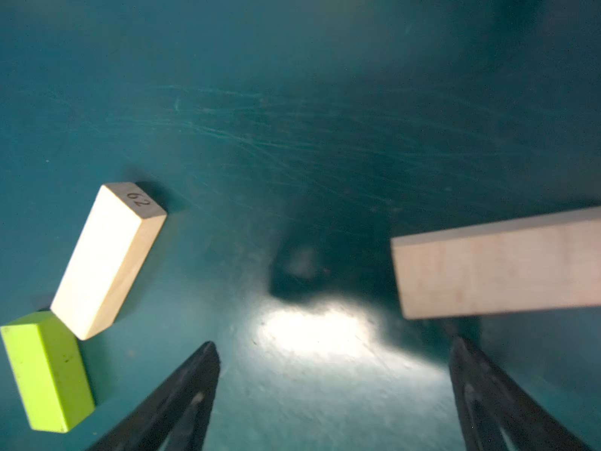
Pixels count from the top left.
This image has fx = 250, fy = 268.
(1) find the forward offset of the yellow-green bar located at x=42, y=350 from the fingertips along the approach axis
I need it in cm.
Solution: ~3.0 centimeters
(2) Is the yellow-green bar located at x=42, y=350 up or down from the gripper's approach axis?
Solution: down
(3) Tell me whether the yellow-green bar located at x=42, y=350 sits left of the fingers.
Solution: yes
